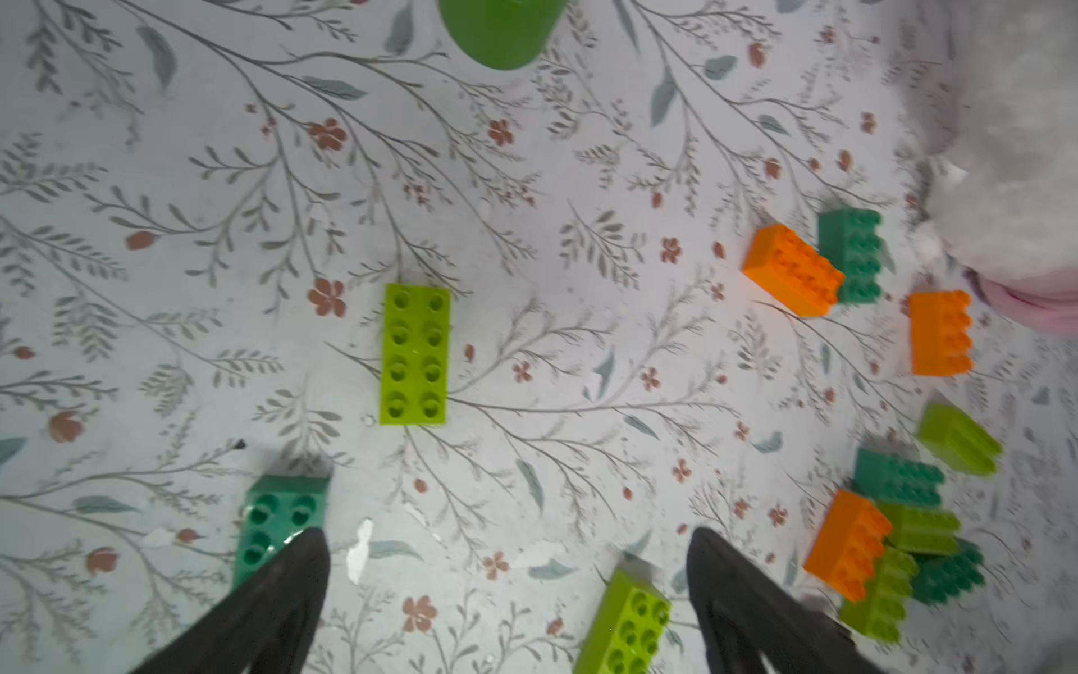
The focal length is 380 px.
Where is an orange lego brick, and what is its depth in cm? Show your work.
Location: (788, 268)
Edge pixels: (753, 241), (833, 304)
Apparent size = √((833 − 753)² + (304 − 241)²) = 102 px
Physical size ≈ 6.9 cm
Depth = focal length × physical size ÷ apparent size = 380 × 6.9 ÷ 102 = 25.7 cm
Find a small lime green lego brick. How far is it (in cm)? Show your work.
Location: (619, 649)
Edge pixels: (594, 620), (658, 647)
Apparent size = √((658 − 594)² + (647 − 620)²) = 69 px
Physical size ≈ 4.0 cm
Depth = focal length × physical size ÷ apparent size = 380 × 4.0 ÷ 69 = 22.0 cm
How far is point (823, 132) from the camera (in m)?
0.291
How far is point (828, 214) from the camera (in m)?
0.280
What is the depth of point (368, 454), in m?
0.198
